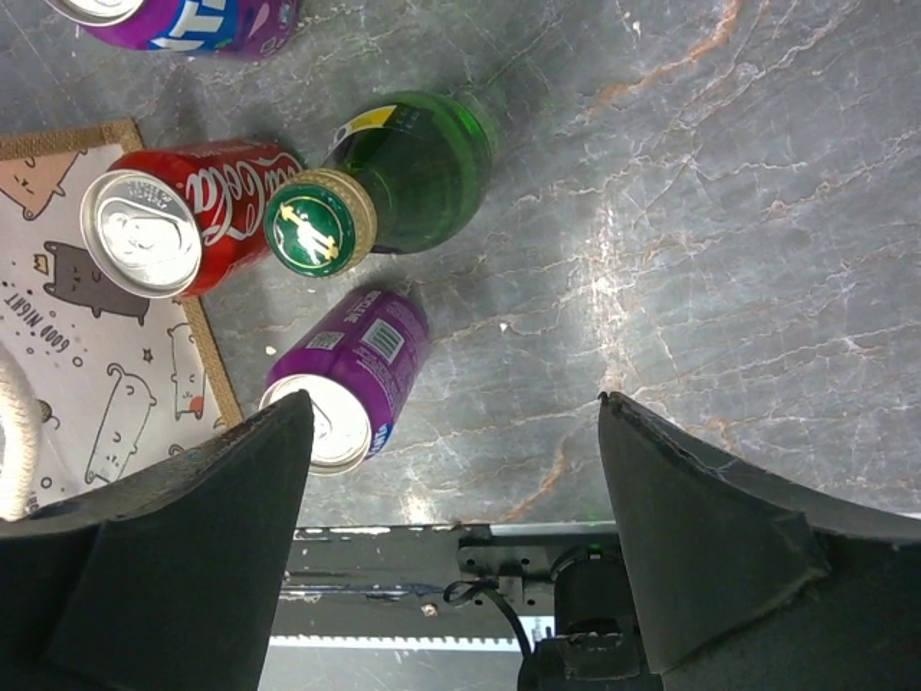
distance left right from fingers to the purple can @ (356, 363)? left by 45 mm
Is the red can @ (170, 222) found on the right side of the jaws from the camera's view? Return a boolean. false
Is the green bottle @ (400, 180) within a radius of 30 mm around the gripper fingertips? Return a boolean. false
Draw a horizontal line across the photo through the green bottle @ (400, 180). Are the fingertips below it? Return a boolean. true
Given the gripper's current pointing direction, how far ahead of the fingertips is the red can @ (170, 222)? 102 mm
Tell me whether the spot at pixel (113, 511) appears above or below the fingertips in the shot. below
